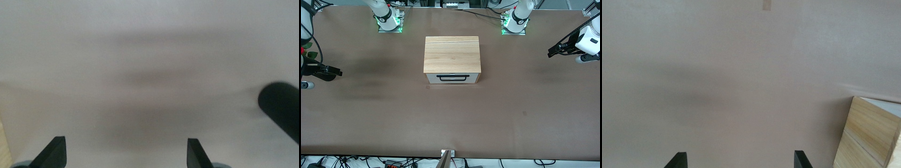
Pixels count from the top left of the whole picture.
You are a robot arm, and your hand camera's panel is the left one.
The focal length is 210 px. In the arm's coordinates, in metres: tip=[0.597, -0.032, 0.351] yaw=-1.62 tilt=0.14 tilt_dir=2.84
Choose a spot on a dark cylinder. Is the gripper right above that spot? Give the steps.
Dark cylinder: pixel (285, 112)
Spot straight below the gripper: (141, 55)
Error right in the image ≈ 0.307 m
Error up in the image ≈ -0.104 m
Image right, in the arm's axes = (cos(yaw), sin(yaw)) = (cos(-1.62), sin(-1.62)) = (-0.049, -0.999)
Image up, in the arm's axes = (-sin(yaw), cos(yaw)) = (0.999, -0.049)
Move = error right * image right + error up * image up = 0.307 * (-0.049, -0.999) + (-0.104) * (0.999, -0.049) = (-0.119, -0.302) m
New position = tip + move = (0.597, -0.032) + (-0.119, -0.302) = (0.478, -0.334) m
Length of the move = sqrt((-0.119)^2 + (-0.302)^2) = 0.325 m
Lined up (within 0.02 m)? 0.325 >= 0.02, so no
